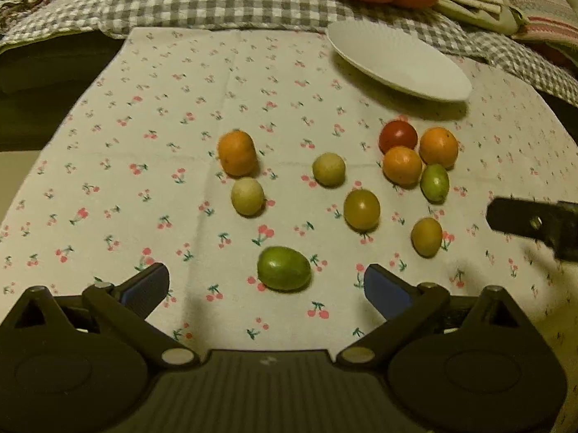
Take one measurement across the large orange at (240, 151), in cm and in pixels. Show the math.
Physical size ≈ 2.9 cm
Edge pixels: (219, 158), (254, 148)
Size in the image = sqrt((254 - 219)^2 + (158 - 148)^2) = 36 px
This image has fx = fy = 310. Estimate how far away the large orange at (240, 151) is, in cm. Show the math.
Distance = focal length * physical size / size in the image = 310 * 2.9 / 36 = 25.0 cm
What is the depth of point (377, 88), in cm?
34.6
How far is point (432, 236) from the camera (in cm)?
20.0
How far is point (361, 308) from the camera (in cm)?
18.5
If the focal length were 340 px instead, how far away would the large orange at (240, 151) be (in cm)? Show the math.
Distance = focal length * physical size / size in the image = 340 * 2.9 / 36 = 27.4 cm
